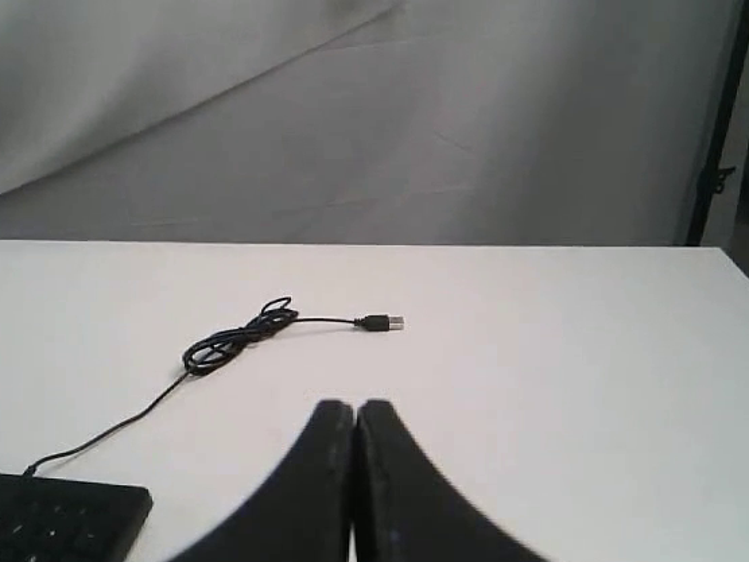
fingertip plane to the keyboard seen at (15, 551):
16 centimetres
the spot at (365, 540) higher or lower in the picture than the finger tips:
lower
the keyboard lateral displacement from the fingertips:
left: 16 centimetres
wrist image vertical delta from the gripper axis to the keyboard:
down: 16 centimetres
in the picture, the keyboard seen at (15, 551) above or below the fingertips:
below
